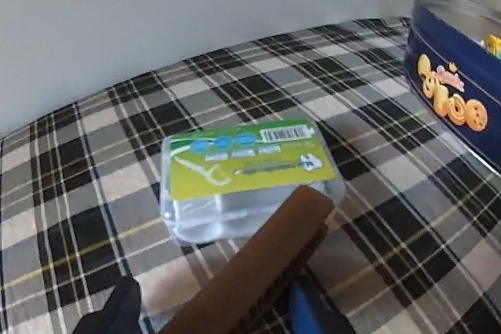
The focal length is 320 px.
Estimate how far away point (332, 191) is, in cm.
12.6
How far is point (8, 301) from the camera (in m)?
0.13
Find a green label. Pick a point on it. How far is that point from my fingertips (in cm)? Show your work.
Where the fingertips would meet: at (212, 288), depth ≈ 13.1 cm
Green label: at (274, 153), depth ≈ 14.0 cm
Ahead = object depth − fingertip depth = 14.0 − 13.1 = 0.9 cm
Right of the fingertips ≈ 2.7 cm
Down from the fingertips ≈ -5.7 cm
Total distance = √(ahead² + right² + down²) = √(0.9² + 2.7² + (-5.7)²) = 6.4 cm
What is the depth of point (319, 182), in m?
0.13
